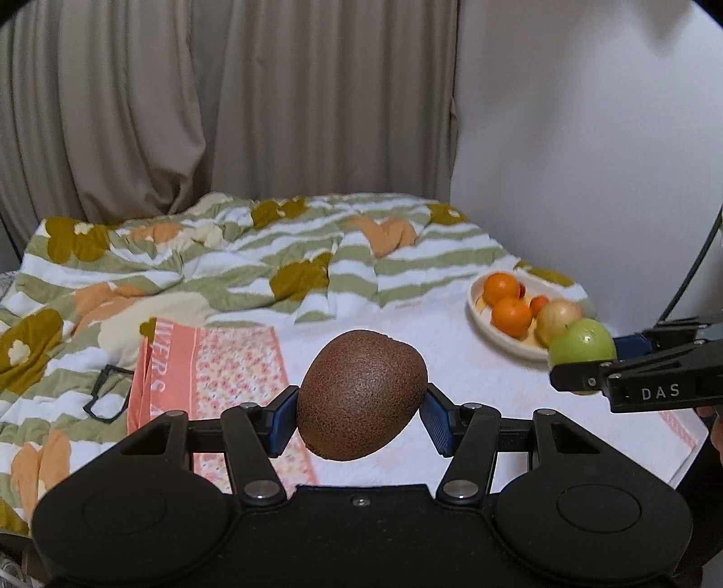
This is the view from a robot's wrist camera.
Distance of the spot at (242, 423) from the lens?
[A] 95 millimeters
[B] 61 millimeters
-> A
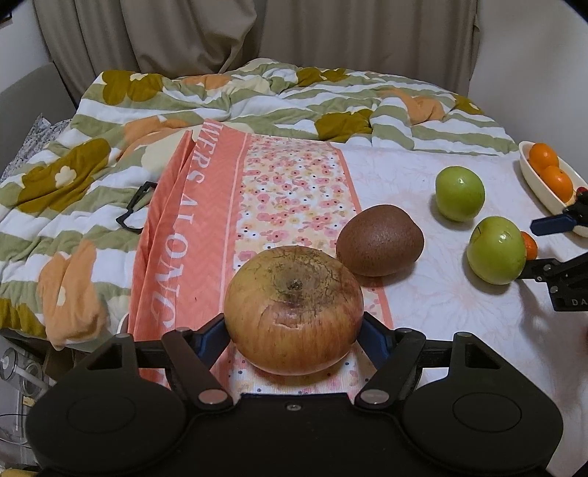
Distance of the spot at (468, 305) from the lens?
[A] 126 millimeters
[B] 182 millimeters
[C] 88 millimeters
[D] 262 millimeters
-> B
